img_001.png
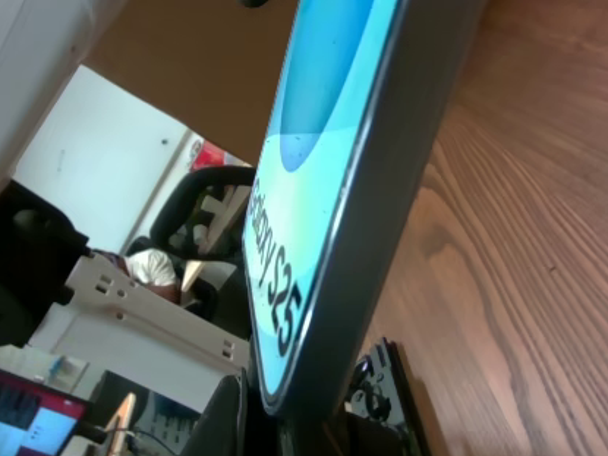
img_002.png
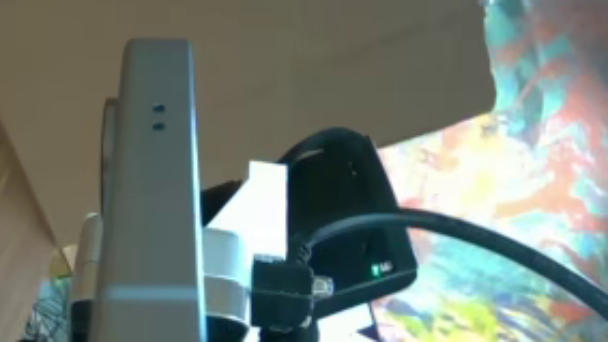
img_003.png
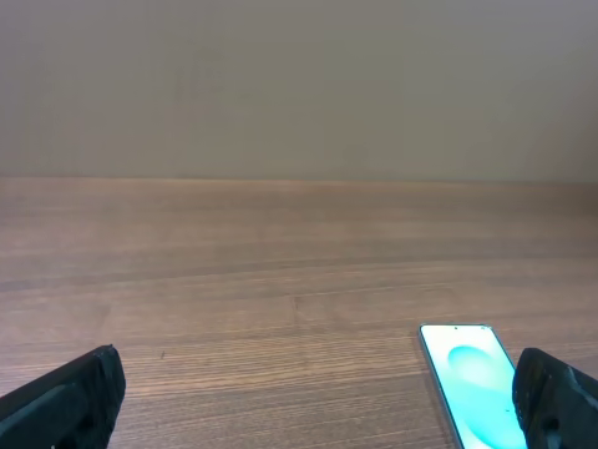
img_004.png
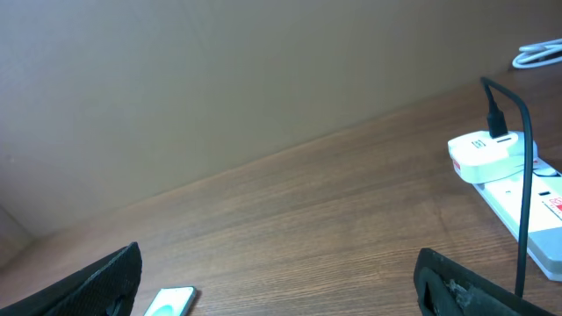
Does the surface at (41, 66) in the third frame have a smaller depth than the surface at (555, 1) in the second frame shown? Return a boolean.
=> True
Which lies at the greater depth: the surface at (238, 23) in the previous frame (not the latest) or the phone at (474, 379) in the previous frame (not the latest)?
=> The surface at (238, 23) in the previous frame (not the latest).
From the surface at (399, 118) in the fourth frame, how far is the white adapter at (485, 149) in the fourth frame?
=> About 26.7 centimetres.
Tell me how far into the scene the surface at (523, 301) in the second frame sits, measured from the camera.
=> About 304.7 centimetres.
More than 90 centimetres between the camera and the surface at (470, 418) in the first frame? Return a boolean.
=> False
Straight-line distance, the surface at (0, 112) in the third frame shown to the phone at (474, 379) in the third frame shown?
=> About 62.4 centimetres.
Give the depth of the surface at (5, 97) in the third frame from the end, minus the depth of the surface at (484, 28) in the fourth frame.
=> 41.6 centimetres.
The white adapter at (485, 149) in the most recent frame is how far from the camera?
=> About 28.5 centimetres.
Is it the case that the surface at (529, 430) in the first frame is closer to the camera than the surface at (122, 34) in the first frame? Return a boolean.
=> True
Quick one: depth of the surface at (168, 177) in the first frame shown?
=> About 250.2 centimetres.
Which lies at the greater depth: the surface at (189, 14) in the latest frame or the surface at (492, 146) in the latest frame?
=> The surface at (189, 14) in the latest frame.
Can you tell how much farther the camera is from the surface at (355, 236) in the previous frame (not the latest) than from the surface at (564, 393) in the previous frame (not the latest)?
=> About 42.2 centimetres.
